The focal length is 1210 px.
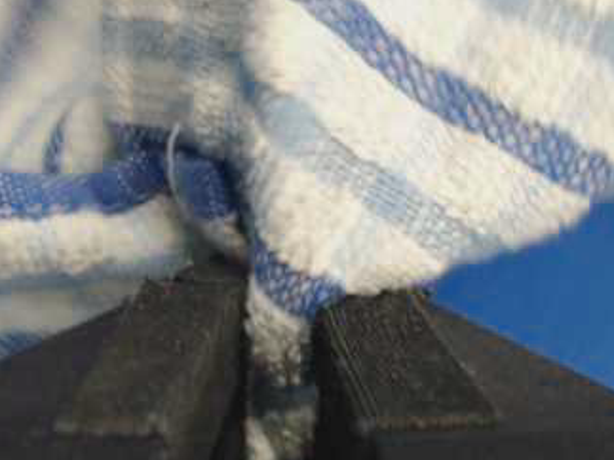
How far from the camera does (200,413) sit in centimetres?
10.6

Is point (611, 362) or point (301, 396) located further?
point (611, 362)

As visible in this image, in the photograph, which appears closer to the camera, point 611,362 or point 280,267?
point 280,267

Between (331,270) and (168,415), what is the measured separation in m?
0.032

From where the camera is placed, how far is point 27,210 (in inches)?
5.45

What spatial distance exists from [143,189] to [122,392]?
44mm

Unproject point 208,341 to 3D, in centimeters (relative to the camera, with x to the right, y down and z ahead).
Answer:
(-1.0, 1.1, 11.7)

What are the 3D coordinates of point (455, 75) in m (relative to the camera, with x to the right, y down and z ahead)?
(0.016, -0.017, 0.130)

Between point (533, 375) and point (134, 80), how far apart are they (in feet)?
0.194

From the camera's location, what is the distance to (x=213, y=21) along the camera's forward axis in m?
0.132

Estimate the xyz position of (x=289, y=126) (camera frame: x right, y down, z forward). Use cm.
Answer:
(-0.2, -1.1, 12.4)

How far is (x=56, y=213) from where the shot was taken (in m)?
0.139

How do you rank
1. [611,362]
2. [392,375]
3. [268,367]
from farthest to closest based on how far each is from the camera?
[611,362], [268,367], [392,375]

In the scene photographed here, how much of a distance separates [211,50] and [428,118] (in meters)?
0.025

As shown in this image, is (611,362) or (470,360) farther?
(611,362)

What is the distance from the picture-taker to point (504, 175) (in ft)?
0.420

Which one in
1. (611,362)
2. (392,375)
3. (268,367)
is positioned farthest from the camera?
(611,362)

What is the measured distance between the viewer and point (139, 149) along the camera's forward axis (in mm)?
141

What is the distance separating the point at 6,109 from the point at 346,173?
59 millimetres

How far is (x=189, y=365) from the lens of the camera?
109 mm

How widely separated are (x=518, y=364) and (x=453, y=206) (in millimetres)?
22

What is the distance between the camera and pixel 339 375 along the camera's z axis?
10.8 centimetres

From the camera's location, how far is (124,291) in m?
0.142
